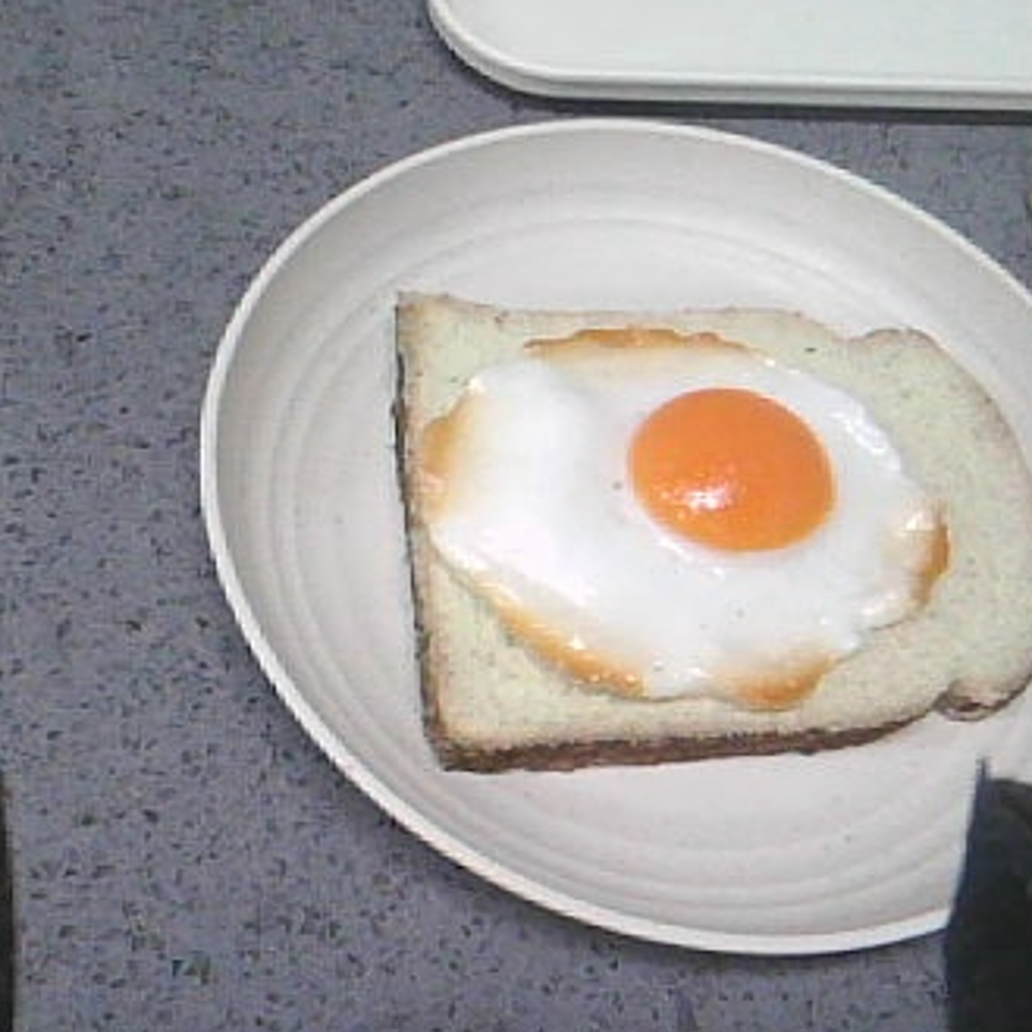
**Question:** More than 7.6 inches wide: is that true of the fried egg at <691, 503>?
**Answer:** nope

